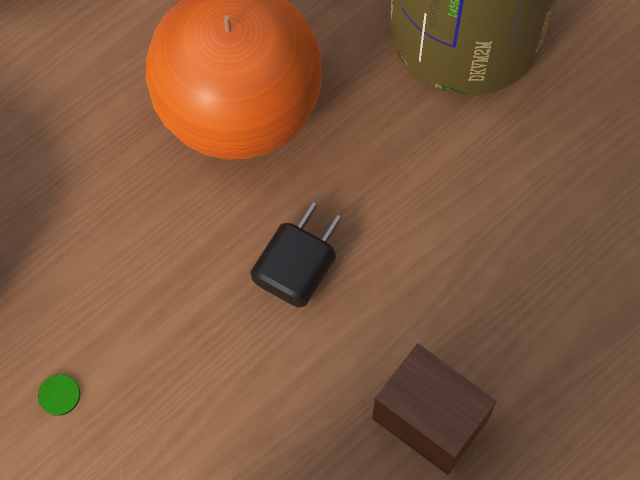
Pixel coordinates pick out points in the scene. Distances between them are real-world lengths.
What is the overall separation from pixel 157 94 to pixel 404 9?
0.12 metres

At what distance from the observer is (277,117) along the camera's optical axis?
1.908 feet

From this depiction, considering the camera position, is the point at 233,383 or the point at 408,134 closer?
the point at 233,383

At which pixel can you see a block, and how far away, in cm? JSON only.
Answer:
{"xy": [432, 408], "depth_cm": 55.0}

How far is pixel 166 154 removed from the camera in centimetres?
63.2

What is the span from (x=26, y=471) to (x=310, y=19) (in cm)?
25.4

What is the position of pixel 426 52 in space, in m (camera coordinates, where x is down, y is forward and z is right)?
(-0.086, 0.613, 0.049)

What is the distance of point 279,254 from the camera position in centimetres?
59.6

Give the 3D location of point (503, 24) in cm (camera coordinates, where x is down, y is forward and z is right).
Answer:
(-9.3, 57.7, 7.9)

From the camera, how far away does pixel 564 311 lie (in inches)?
23.71

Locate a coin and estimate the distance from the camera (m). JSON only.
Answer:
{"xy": [59, 394], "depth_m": 0.588}

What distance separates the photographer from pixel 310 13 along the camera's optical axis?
65.9 centimetres

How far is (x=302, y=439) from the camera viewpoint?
58.2cm

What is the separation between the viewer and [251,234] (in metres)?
0.62

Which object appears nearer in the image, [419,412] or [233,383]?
[419,412]

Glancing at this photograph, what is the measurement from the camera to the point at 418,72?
634mm

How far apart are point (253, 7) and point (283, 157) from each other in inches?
3.20
